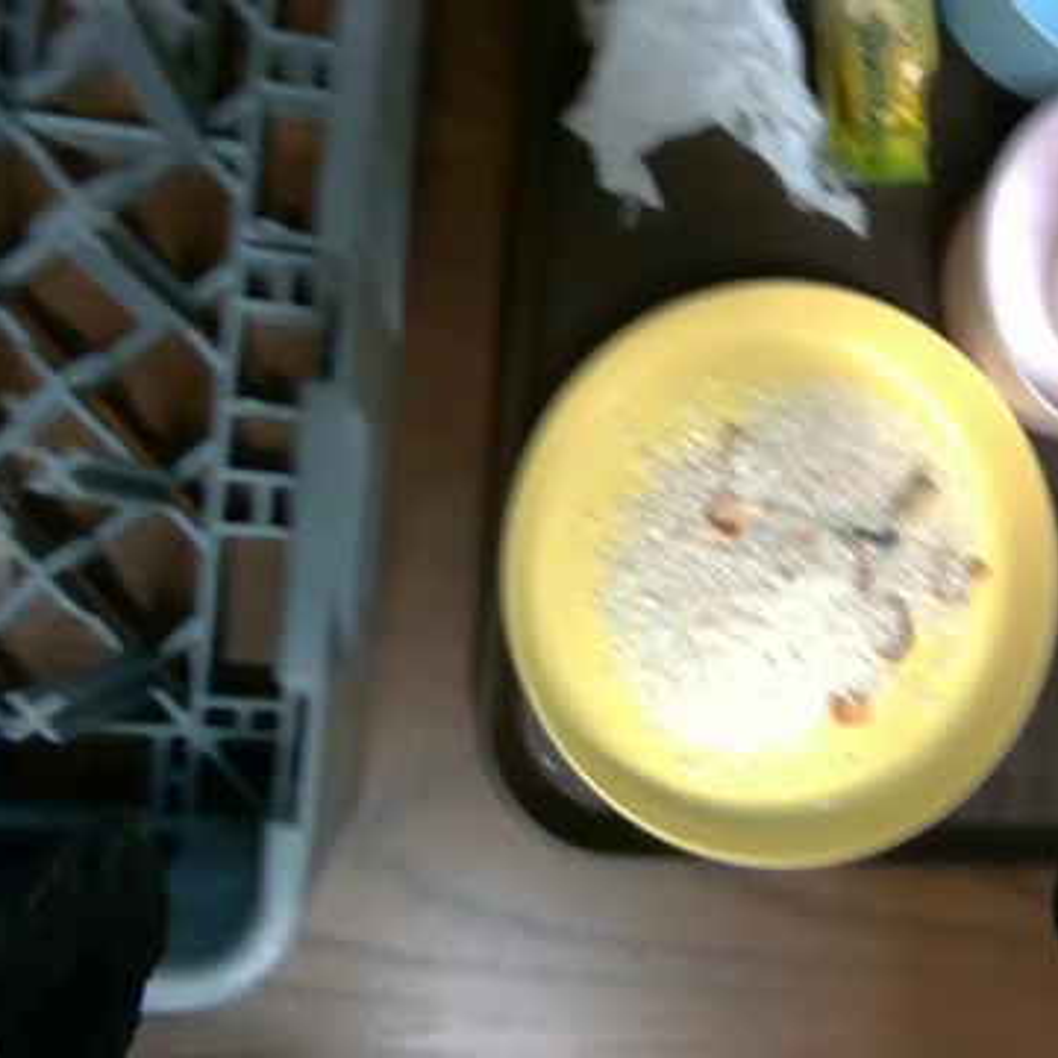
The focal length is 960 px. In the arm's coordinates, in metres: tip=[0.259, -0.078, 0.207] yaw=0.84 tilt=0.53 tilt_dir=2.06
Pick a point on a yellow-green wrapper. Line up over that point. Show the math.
Yellow-green wrapper: at (897, 63)
Where the gripper would land: (465, 664)
Offset right in the image ≈ 0.140 m
Offset up in the image ≈ 0.201 m
Image right, in the arm's axes = (cos(yaw), sin(yaw)) = (cos(0.84), sin(0.84)) = (0.667, 0.745)
Image up, in the arm's axes = (-sin(yaw), cos(yaw)) = (-0.745, 0.667)
Move = offset right × image right + offset up × image up = 0.140 × (0.667, 0.745) + 0.201 × (-0.745, 0.667) = (-0.056, 0.238) m
New position = tip + move = (0.259, -0.078) + (-0.056, 0.238) = (0.203, 0.160) m
Distance to move = √((-0.056)² + 0.238²) = 0.244 m
Lined up before the move (within 0.02 m)? 0.244 ≥ 0.02, so no
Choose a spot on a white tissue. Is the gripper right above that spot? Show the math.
White tissue: at (695, 57)
Where the gripper would land: (465, 664)
Offset right in the image ≈ 0.067 m
Offset up in the image ≈ 0.190 m
Image right, in the arm's axes = (cos(yaw), sin(yaw)) = (cos(0.84), sin(0.84)) = (0.667, 0.745)
Image up, in the arm's axes = (-sin(yaw), cos(yaw)) = (-0.745, 0.667)
Move = offset right × image right + offset up × image up = 0.067 × (0.667, 0.745) + 0.190 × (-0.745, 0.667) = (-0.097, 0.177) m
New position = tip + move = (0.259, -0.078) + (-0.097, 0.177) = (0.162, 0.099) m
Distance to move = √((-0.097)² + 0.177²) = 0.202 m
Lined up (within 0.02 m)? 0.202 ≥ 0.02, so no
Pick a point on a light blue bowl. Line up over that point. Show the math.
Light blue bowl: at (1047, 45)
Where the gripper would land: (465, 664)
Offset right in the image ≈ 0.175 m
Offset up in the image ≈ 0.194 m
Image right, in the arm's axes = (cos(yaw), sin(yaw)) = (cos(0.84), sin(0.84)) = (0.667, 0.745)
Image up, in the arm's axes = (-sin(yaw), cos(yaw)) = (-0.745, 0.667)
Move = offset right × image right + offset up × image up = 0.175 × (0.667, 0.745) + 0.194 × (-0.745, 0.667) = (-0.028, 0.260) m
New position = tip + move = (0.259, -0.078) + (-0.028, 0.260) = (0.231, 0.182) m
Distance to move = √((-0.028)² + 0.260²) = 0.262 m
Lined up before the move (within 0.02 m)? 0.262 ≥ 0.02, so no
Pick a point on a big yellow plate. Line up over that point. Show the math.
Big yellow plate: at (806, 809)
Where the gripper would land: (465, 664)
Offset right in the image ≈ 0.113 m
Offset up in the image ≈ -0.050 m
Image right, in the arm's axes = (cos(yaw), sin(yaw)) = (cos(0.84), sin(0.84)) = (0.667, 0.745)
Image up, in the arm's axes = (-sin(yaw), cos(yaw)) = (-0.745, 0.667)
Move = offset right × image right + offset up × image up = 0.113 × (0.667, 0.745) + (-0.050) × (-0.745, 0.667) = (0.113, 0.051) m
New position = tip + move = (0.259, -0.078) + (0.113, 0.051) = (0.372, -0.027) m
Distance to move = √(0.113² + 0.051²) = 0.124 m
Lined up before the move (within 0.02 m)? 0.124 ≥ 0.02, so no
